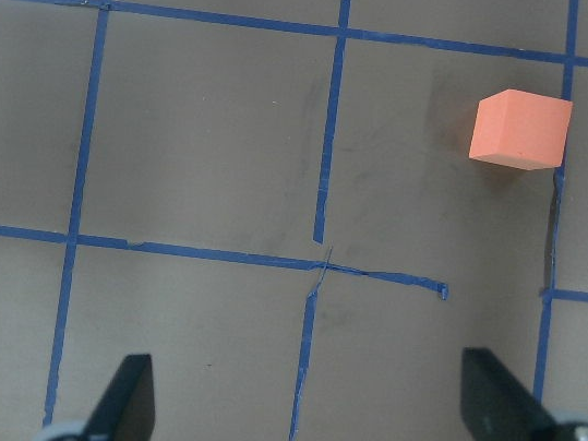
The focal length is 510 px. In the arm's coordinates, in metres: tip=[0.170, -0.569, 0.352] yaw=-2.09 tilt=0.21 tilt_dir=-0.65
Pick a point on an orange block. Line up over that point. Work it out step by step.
Orange block: pixel (519, 132)
Spot straight below the gripper: (273, 274)
Gap right in the image ≈ 0.222 m
Gap up in the image ≈ 0.126 m
Image right, in the arm's axes = (cos(yaw), sin(yaw)) = (cos(-2.09), sin(-2.09)) = (-0.496, -0.868)
Image up, in the arm's axes = (-sin(yaw), cos(yaw)) = (0.868, -0.496)
Move = gap right * image right + gap up * image up = 0.222 * (-0.496, -0.868) + 0.126 * (0.868, -0.496) = (-0.001, -0.255) m
New position = tip + move = (0.170, -0.569) + (-0.001, -0.255) = (0.169, -0.824) m
Length of the move = sqrt((-0.001)^2 + (-0.255)^2) = 0.255 m
Lined up before the move (within 0.02 m)? 0.255 >= 0.02, so no
